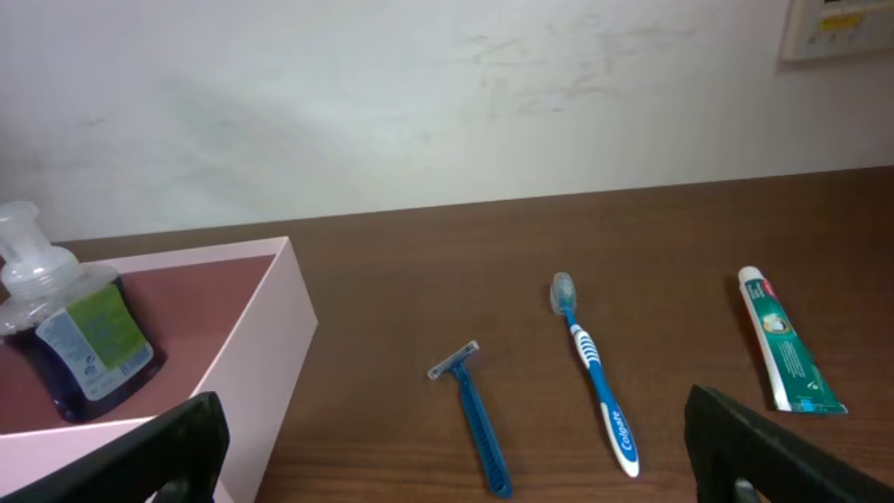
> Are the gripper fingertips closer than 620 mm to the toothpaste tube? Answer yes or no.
Yes.
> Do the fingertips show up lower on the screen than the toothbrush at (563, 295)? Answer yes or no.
Yes.
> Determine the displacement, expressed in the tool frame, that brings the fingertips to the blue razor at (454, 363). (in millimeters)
Using the gripper's own axes, the move from the fingertips to the blue razor at (454, 363) is 8 mm to the right, 152 mm down and 207 mm forward.
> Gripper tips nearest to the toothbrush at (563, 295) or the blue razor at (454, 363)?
The answer is the blue razor.
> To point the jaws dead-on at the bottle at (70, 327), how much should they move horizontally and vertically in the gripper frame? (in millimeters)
The sideways and vertical offset from the gripper's axis to the bottle at (70, 327) is 273 mm to the left and 116 mm down.
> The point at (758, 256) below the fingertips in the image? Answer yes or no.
No.
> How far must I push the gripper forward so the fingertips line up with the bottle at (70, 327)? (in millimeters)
200 mm or so.
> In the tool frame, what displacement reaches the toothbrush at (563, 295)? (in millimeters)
It's 101 mm to the right, 124 mm down and 263 mm forward in the gripper's frame.
